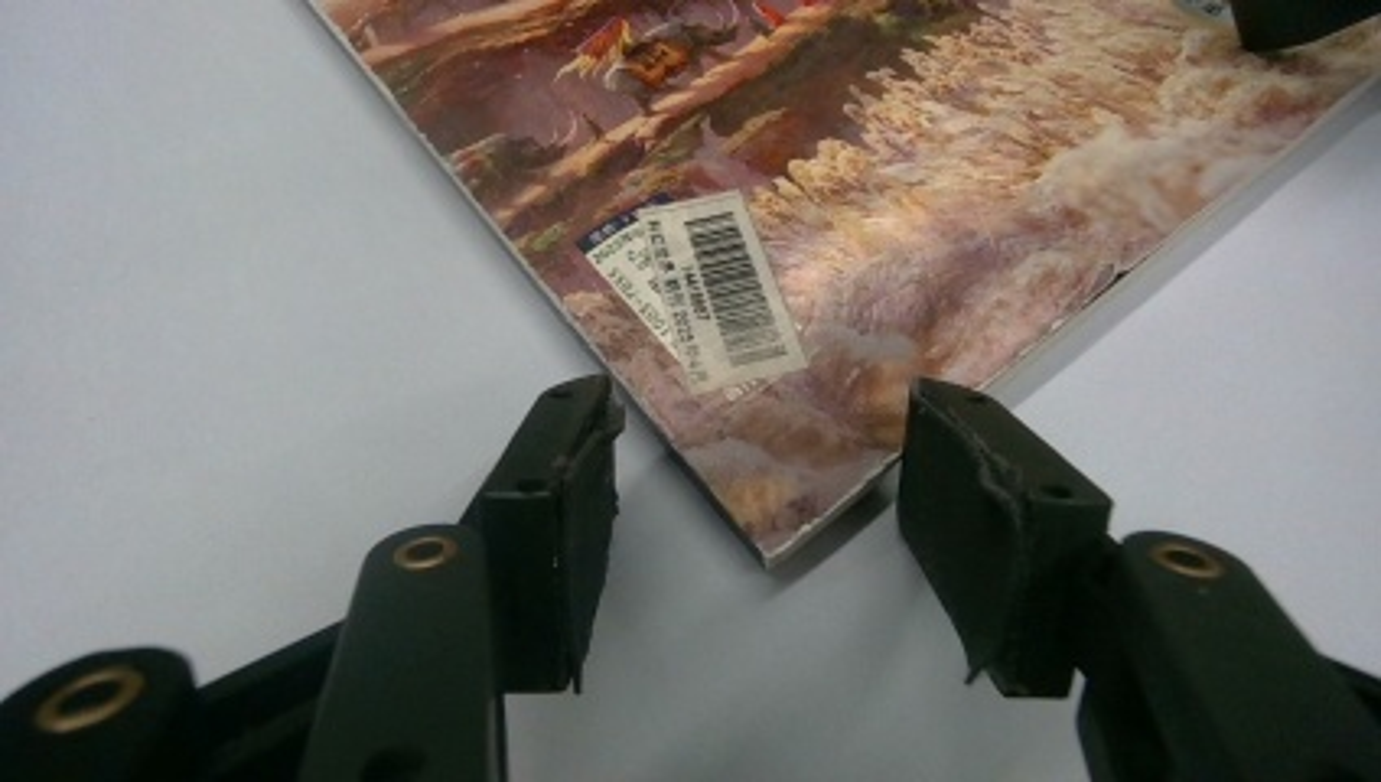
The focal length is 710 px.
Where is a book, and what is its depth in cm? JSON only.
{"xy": [819, 193], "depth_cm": 13.1}
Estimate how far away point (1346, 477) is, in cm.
10.5
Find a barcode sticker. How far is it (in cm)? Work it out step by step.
Pixel: (727, 311)
Endpoints: (666, 307), (771, 272)
Span in pixels = √((771 − 666)² + (307 − 272)²) = 111 px
True span ≈ 1.9 cm
Depth = focal length × true span ÷ span in pixels = 710 × 1.9 ÷ 111 = 12.2 cm
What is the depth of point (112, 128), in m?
0.154
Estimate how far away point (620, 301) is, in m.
0.122
